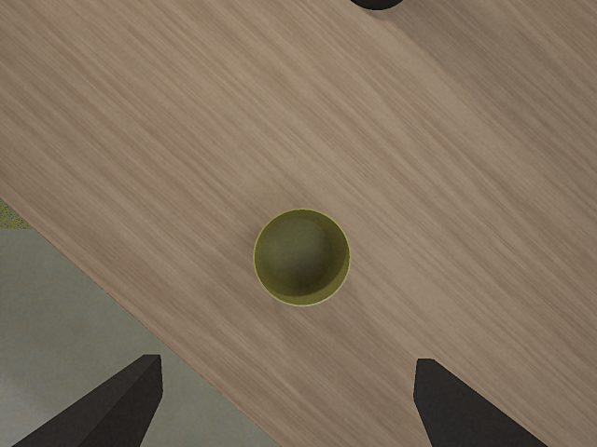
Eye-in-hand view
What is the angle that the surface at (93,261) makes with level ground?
0 deg
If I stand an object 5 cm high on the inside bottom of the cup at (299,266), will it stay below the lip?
yes
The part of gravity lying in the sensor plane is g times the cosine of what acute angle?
86 deg
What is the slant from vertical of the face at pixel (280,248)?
90 deg
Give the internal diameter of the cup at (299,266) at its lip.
8 cm
